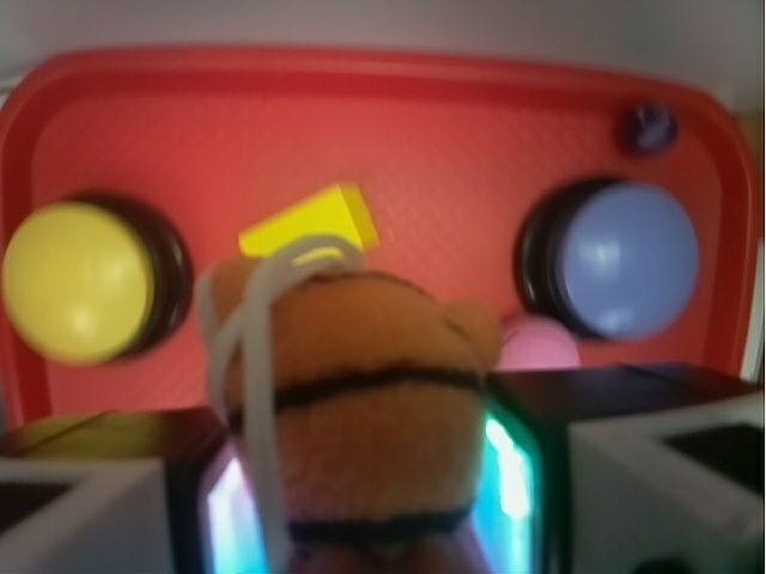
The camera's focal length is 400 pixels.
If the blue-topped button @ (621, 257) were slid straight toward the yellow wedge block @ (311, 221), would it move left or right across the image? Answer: left
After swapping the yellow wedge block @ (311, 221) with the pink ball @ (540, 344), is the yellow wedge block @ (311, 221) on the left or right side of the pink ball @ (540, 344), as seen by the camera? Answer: right
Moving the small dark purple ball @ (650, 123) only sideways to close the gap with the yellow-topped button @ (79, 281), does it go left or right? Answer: left
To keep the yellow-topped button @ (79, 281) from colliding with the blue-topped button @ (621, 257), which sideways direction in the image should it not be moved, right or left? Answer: right
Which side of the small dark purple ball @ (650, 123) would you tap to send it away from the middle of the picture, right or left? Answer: left
